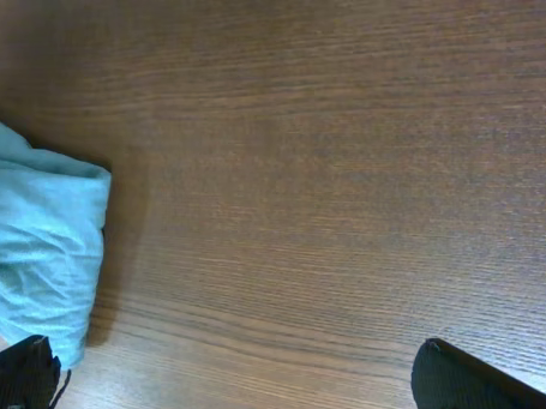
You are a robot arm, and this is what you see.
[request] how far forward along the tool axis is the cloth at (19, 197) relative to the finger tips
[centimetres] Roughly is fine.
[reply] Approximately 19cm.
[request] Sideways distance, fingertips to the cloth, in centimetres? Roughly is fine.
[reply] Left by 16cm.
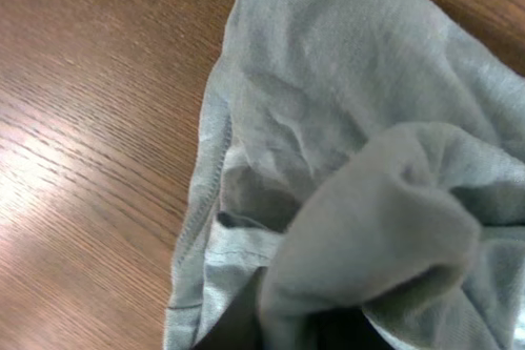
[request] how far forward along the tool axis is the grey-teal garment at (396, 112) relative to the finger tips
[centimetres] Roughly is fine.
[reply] Approximately 5cm.
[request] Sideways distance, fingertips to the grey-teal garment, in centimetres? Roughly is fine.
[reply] Right by 4cm.
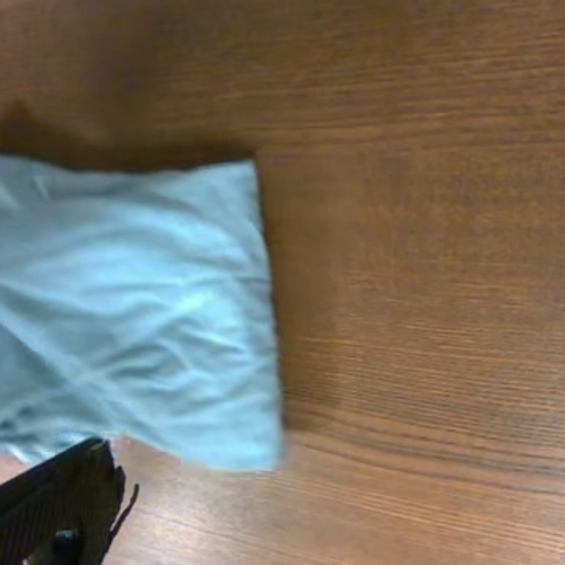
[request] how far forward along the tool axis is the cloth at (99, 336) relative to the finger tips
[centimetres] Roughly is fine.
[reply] Approximately 17cm.
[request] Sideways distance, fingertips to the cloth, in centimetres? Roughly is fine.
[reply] Left by 14cm.
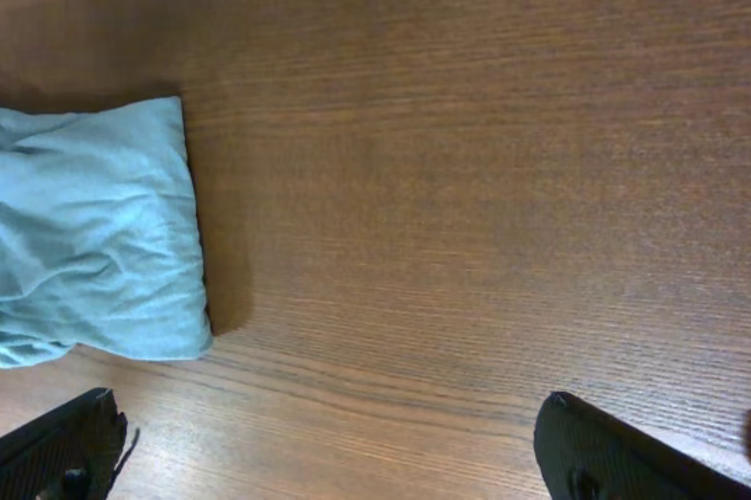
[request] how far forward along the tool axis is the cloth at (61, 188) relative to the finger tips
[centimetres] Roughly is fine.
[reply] Approximately 21cm.
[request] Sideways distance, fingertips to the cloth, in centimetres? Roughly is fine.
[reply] Left by 17cm.
